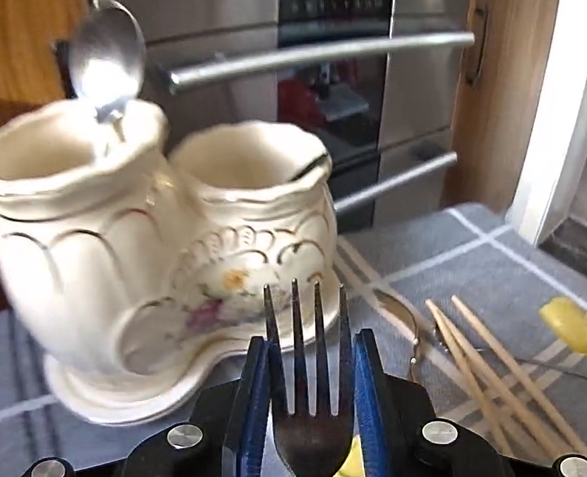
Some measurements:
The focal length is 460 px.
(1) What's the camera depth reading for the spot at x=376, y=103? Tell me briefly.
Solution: 62.3 cm.
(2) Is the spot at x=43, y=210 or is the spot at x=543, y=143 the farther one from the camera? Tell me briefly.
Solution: Farther: the spot at x=543, y=143
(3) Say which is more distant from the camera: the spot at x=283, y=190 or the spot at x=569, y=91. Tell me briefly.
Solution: The spot at x=569, y=91 is the farther one.
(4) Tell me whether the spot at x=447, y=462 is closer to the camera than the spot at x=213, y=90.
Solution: Yep
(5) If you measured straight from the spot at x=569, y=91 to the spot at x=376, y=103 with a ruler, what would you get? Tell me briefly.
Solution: Roughly 65.5 cm in a straight line.
